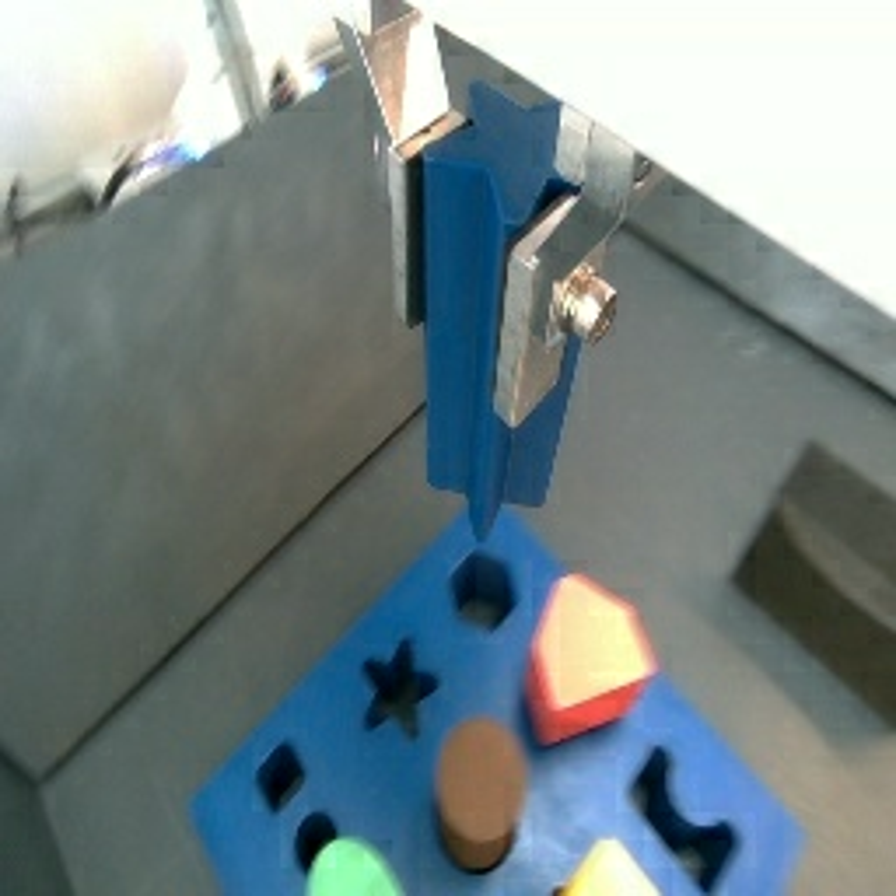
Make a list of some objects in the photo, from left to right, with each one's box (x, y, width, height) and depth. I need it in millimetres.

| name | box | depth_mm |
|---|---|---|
| blue shape sorter board | [192, 511, 610, 385] | 300 |
| brown cylinder | [438, 718, 90, 154] | 248 |
| red block | [525, 574, 133, 172] | 271 |
| dark brown block | [735, 444, 161, 277] | 342 |

